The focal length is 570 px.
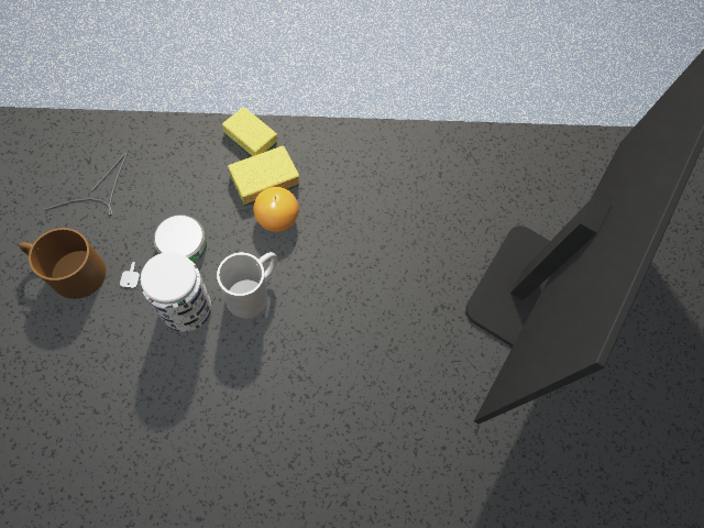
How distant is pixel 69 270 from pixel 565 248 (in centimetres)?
79.2

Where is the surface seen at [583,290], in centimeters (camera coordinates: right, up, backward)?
(26.3, -3.1, -64.6)

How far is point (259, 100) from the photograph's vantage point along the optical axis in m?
1.961

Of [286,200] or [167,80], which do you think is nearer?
[286,200]

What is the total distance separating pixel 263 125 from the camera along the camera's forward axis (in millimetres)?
1065

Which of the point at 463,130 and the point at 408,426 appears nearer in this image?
the point at 408,426

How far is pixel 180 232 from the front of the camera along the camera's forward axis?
96.2 cm

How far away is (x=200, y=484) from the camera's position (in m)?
0.845

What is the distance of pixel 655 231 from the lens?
0.526m

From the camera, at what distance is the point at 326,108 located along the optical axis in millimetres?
1973

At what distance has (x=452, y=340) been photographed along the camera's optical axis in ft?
3.171

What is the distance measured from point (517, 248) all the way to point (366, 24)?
56.27 inches

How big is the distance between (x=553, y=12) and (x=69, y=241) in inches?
81.31

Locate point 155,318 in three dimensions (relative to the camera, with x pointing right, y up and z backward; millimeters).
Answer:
(-324, -90, -936)

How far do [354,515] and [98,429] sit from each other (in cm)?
40.9

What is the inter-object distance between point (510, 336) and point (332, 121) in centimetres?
53.2

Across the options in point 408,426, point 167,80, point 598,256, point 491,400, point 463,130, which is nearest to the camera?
point 598,256

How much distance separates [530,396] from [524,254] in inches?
18.48

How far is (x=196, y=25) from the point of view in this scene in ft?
6.777

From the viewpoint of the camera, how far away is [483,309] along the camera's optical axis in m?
0.983

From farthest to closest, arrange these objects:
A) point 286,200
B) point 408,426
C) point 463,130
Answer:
1. point 463,130
2. point 286,200
3. point 408,426

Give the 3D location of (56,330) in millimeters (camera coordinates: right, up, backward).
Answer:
(-476, -107, -914)
